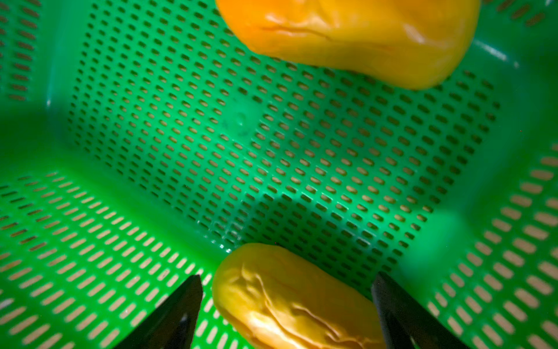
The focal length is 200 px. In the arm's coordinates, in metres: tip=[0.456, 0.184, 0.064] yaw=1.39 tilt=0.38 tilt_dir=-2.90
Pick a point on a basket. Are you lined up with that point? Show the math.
Basket: pixel (181, 147)
Spot straight below the gripper: (294, 239)
Error right in the image ≈ -0.086 m
Error up in the image ≈ 0.061 m
Image right, in the arm's axes = (cos(yaw), sin(yaw)) = (cos(1.39), sin(1.39)) = (0.180, 0.984)
Image up, in the arm's axes = (-sin(yaw), cos(yaw)) = (-0.984, 0.180)
Move = error right * image right + error up * image up = -0.086 * (0.180, 0.984) + 0.061 * (-0.984, 0.180) = (-0.076, -0.074) m
Target = tip + move = (0.456, 0.184) + (-0.076, -0.074) = (0.380, 0.110) m
Length of the move = sqrt((-0.076)^2 + (-0.074)^2) = 0.106 m
Lined up (within 0.02 m)? 0.106 >= 0.02, so no
